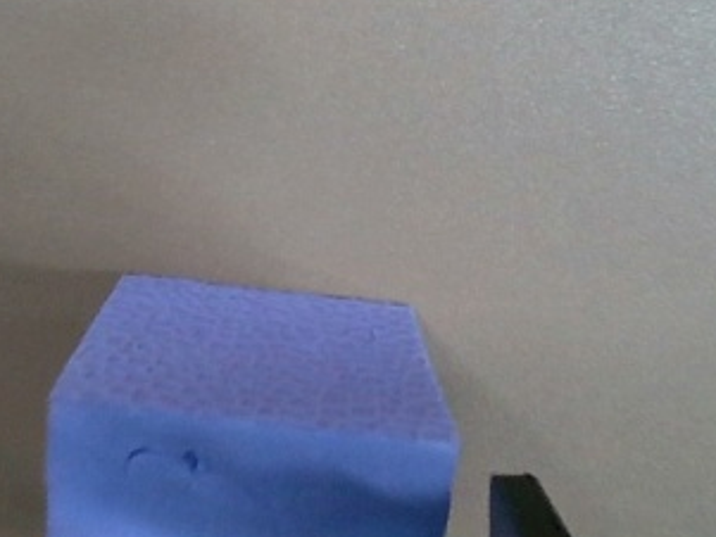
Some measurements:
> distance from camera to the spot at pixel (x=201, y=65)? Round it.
About 0.17 m.
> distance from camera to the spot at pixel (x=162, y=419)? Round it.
About 0.13 m.
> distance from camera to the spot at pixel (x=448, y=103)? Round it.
About 0.18 m.
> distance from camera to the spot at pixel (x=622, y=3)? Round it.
About 0.17 m.
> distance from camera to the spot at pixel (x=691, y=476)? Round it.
About 0.20 m.
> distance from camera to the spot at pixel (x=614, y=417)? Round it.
About 0.20 m.
